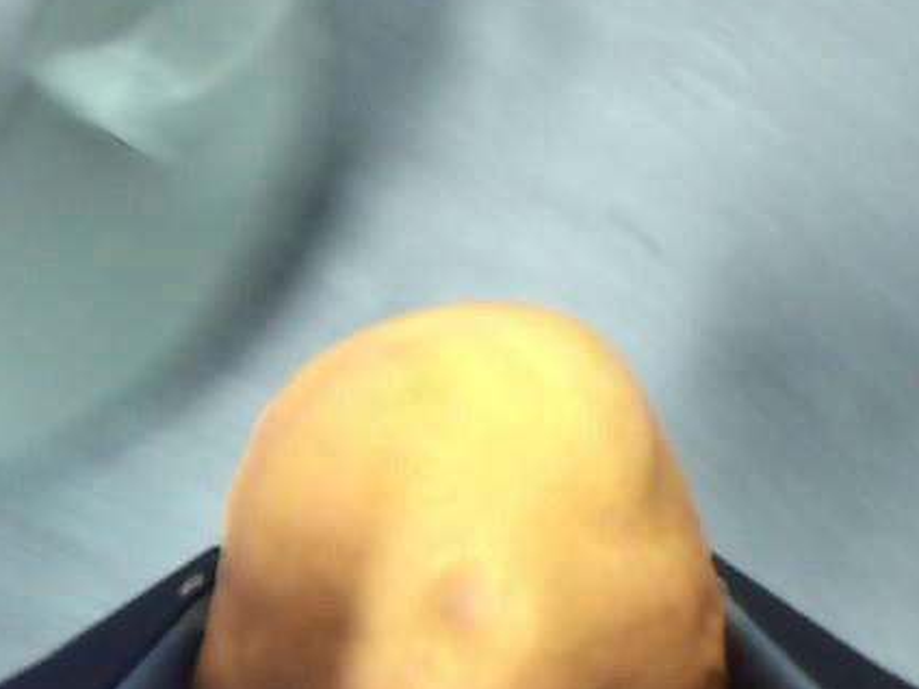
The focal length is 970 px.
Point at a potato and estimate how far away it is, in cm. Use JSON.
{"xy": [462, 562], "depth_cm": 8.7}
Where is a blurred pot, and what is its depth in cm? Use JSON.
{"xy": [72, 258], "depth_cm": 22.4}
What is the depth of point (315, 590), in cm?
9.0
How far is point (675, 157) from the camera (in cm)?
29.6
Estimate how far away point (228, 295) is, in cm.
28.3
